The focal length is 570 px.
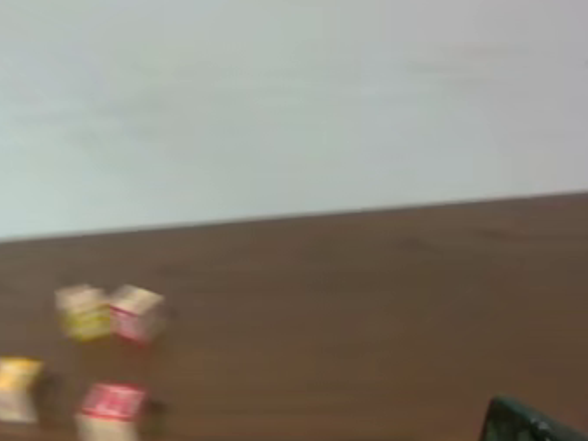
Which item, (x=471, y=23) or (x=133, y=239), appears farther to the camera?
(x=133, y=239)

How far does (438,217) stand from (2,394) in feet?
1.451

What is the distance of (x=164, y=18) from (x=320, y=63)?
0.156 metres

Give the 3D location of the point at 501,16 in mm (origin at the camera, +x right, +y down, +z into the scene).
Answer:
(183, -184, 559)

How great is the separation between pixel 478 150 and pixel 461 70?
0.083 meters

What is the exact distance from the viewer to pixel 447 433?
342mm

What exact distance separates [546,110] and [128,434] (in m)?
0.491

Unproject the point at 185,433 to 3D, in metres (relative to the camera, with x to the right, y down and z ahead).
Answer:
(-0.068, 0.134, 0.345)

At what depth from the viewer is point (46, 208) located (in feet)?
2.013

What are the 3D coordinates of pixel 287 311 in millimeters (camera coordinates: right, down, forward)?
(-7, 74, 464)

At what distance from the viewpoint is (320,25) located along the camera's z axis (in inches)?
21.73

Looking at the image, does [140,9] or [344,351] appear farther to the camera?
[140,9]

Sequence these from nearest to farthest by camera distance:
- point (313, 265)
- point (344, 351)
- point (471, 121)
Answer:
1. point (344, 351)
2. point (313, 265)
3. point (471, 121)

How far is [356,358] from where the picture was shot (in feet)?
1.337

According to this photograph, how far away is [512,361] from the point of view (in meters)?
0.399

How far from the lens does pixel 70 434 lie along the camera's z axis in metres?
0.344

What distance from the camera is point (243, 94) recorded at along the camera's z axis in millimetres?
573

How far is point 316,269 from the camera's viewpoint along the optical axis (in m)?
0.524

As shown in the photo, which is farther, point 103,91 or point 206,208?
point 206,208

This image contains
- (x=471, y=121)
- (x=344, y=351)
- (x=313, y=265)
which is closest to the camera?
(x=344, y=351)

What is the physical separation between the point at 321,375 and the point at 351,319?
70 millimetres

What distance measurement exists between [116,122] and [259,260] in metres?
0.211

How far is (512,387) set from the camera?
377 millimetres
